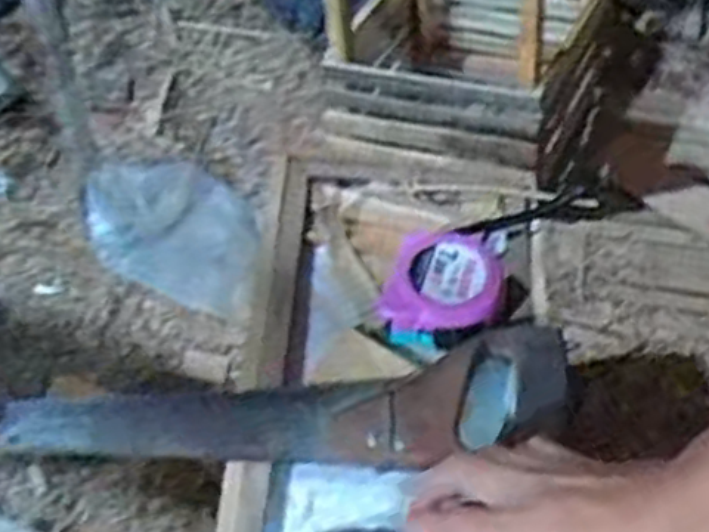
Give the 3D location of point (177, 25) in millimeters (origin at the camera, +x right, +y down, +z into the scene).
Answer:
(-209, -284, 1233)

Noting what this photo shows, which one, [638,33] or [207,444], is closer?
[207,444]

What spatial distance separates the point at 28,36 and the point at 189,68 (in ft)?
0.611

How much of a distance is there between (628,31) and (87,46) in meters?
0.657

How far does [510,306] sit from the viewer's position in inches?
26.08

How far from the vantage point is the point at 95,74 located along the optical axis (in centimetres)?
116.6

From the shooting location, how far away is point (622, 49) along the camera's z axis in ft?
4.100

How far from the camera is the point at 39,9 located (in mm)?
1231

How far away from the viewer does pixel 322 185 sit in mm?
733

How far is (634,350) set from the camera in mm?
935

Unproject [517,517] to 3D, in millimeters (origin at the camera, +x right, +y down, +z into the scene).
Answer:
(75, 116, 452)

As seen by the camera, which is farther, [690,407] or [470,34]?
[470,34]

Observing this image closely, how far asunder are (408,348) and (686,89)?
27.26 inches

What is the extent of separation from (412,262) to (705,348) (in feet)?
1.304

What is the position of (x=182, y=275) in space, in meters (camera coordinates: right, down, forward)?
(-0.163, 0.010, 0.963)

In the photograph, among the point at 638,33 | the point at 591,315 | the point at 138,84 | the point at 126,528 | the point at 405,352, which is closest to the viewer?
the point at 405,352

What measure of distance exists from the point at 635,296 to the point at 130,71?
2.005ft

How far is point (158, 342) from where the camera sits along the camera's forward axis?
3.036 feet

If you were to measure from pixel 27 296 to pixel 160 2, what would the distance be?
1.541 feet

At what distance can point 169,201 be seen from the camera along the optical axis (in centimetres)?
102.1

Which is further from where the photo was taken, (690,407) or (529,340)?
(690,407)

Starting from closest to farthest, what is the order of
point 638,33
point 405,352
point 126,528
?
point 405,352 < point 126,528 < point 638,33

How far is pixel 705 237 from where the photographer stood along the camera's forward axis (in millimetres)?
1029
